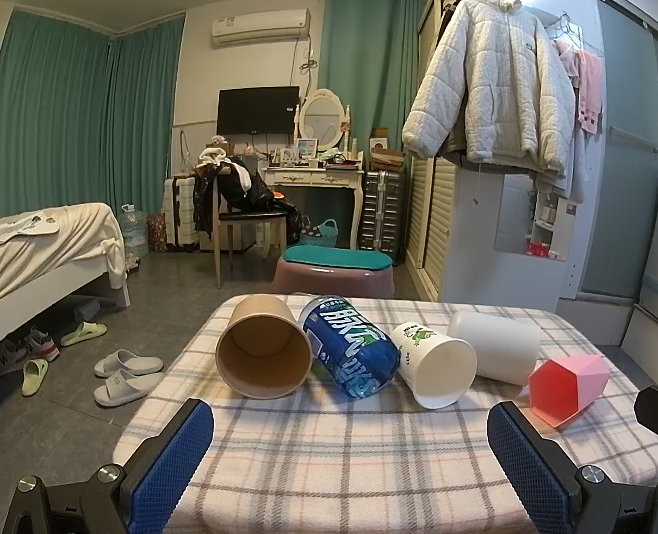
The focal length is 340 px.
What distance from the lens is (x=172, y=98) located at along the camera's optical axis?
9.047 feet

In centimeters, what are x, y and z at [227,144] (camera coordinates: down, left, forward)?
(-100.1, 81.9, 250.1)

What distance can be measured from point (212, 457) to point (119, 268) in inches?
63.72

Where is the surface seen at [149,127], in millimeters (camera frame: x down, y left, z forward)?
(-1470, 1830, 2857)

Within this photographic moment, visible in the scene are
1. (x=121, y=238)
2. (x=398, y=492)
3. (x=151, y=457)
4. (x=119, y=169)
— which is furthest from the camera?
(x=119, y=169)

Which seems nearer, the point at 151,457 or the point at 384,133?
the point at 151,457

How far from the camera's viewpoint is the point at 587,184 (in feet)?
3.79

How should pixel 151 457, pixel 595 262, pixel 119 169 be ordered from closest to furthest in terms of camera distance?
pixel 151 457 < pixel 595 262 < pixel 119 169

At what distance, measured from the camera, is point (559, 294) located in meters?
1.30

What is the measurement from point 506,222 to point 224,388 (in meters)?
1.37

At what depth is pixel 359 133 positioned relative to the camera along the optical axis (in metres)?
2.63

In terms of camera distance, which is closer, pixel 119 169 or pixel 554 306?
pixel 554 306

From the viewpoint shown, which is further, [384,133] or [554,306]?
[384,133]

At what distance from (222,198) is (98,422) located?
4.510ft

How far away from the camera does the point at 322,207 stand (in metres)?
2.65

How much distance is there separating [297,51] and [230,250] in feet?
6.01

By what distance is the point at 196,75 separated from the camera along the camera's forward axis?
265.3 centimetres

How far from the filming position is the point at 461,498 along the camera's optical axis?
0.18 m

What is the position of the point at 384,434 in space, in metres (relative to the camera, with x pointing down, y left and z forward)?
(0.140, -0.046, 0.254)

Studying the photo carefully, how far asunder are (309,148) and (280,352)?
2501mm

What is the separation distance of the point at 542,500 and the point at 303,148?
2782 millimetres

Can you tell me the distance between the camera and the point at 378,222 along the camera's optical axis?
7.910 ft

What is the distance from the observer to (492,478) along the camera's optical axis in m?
0.20
